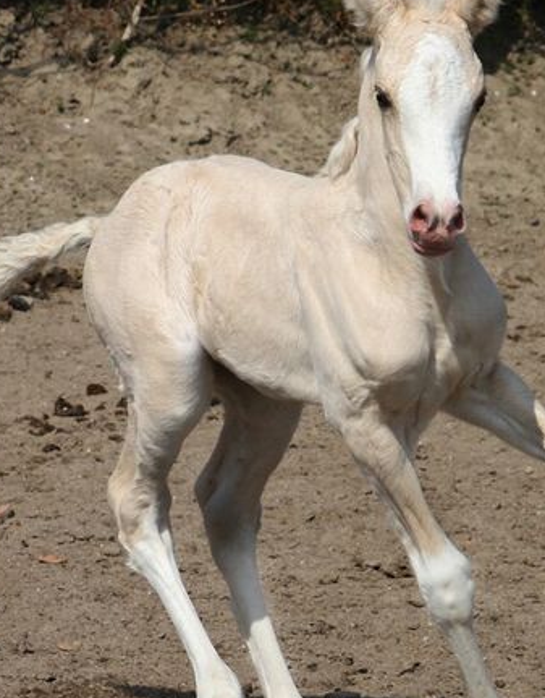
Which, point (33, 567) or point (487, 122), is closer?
point (33, 567)

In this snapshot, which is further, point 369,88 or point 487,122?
point 487,122

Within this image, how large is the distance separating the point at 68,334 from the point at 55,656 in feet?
19.3

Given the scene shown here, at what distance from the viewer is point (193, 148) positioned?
886 inches

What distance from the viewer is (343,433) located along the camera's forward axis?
1081 centimetres

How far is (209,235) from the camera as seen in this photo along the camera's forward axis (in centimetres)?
1194

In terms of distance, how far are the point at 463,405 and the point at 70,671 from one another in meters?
2.66

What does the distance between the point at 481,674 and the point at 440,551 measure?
0.33 m

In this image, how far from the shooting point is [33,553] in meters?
15.3

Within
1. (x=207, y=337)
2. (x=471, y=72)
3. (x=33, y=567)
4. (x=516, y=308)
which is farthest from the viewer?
(x=516, y=308)

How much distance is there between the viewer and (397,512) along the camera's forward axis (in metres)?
10.8

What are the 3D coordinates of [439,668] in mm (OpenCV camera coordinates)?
(540, 1033, 13318)

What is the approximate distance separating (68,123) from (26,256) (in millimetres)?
9038

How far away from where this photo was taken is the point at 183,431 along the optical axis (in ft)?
40.0

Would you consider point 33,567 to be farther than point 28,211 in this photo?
No

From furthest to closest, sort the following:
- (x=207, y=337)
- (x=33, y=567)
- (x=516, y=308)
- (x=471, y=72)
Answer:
1. (x=516, y=308)
2. (x=33, y=567)
3. (x=207, y=337)
4. (x=471, y=72)

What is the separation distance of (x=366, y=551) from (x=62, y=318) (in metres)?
4.61

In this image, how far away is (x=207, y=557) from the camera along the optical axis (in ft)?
49.8

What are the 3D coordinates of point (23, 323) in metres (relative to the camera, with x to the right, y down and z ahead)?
(-1.18, -0.12, 19.50)

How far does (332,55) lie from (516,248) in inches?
116

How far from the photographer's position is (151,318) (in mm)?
12075

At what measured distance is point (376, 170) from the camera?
35.4ft

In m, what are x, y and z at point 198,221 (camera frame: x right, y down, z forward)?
(-0.22, -0.38, 12.11)
